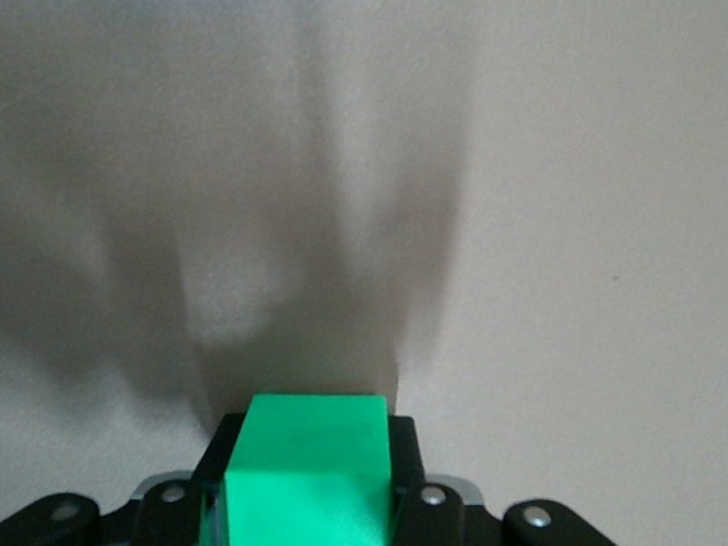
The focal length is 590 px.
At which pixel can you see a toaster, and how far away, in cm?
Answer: I'd need a view that shows the toaster, and this one doesn't.
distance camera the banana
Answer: I'd need a view that shows the banana, and this one doesn't.
distance camera the spot at (266, 203)
Answer: 14.3 centimetres
Find the green cube and give the pixel.
Answer: (308, 496)
